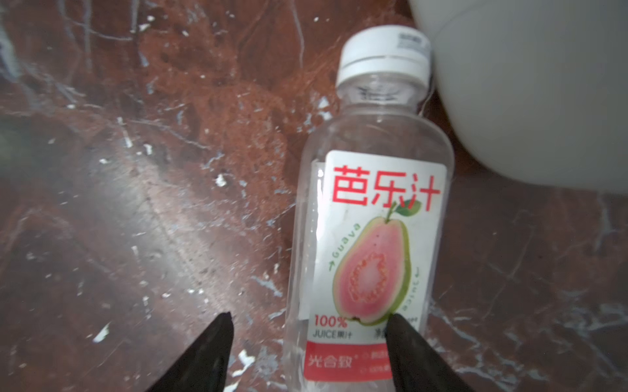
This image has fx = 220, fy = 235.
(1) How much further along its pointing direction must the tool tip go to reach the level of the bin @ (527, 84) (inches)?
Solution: 0.8 inches
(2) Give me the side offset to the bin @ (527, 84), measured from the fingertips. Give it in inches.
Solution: right by 3.0 inches
